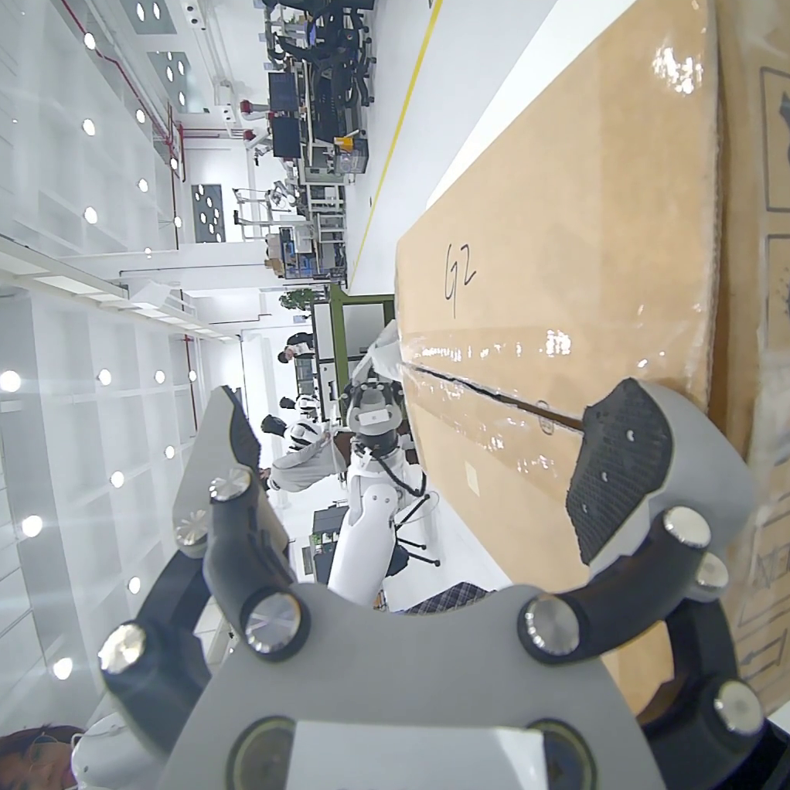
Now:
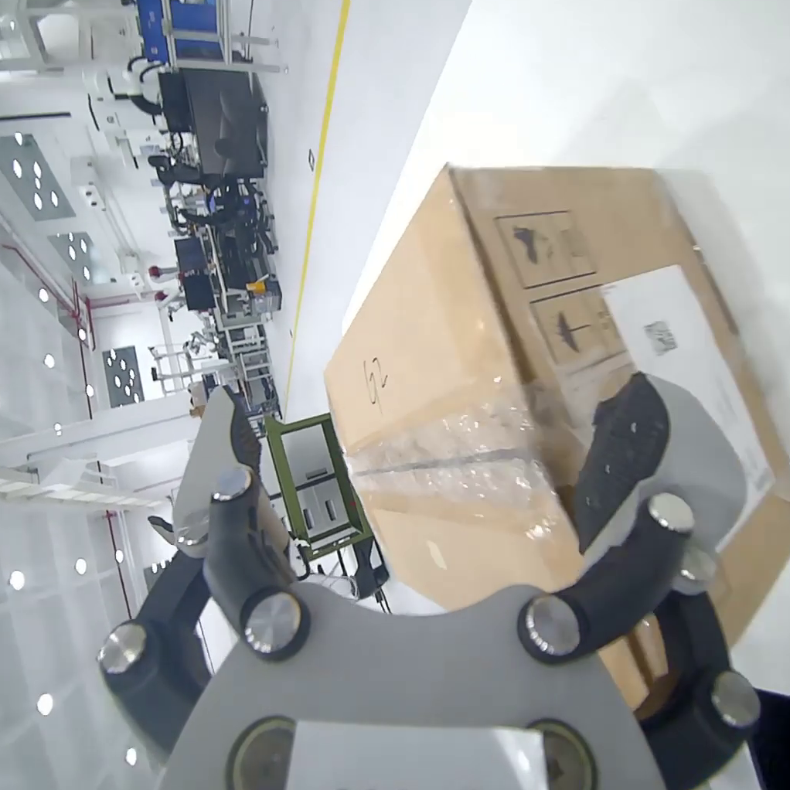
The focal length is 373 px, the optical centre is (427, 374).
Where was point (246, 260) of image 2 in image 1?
[338, 109]
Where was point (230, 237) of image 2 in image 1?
[326, 79]
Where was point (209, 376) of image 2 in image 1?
[286, 230]
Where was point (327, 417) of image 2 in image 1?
[390, 297]
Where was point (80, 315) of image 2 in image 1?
[173, 143]
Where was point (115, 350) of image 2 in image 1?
[203, 186]
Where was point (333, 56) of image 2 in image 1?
out of view
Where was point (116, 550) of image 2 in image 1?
[190, 370]
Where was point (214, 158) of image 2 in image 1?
out of view
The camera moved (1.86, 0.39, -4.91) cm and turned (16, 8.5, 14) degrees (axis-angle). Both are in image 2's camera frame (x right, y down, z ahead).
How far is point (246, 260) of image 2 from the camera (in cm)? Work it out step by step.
Match in image 1: (338, 109)
Lens distortion: too large to triangulate
Estimated depth: about 428.3 cm
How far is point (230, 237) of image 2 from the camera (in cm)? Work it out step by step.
Match in image 1: (326, 79)
Lens distortion: too large to triangulate
Estimated depth: about 421.6 cm
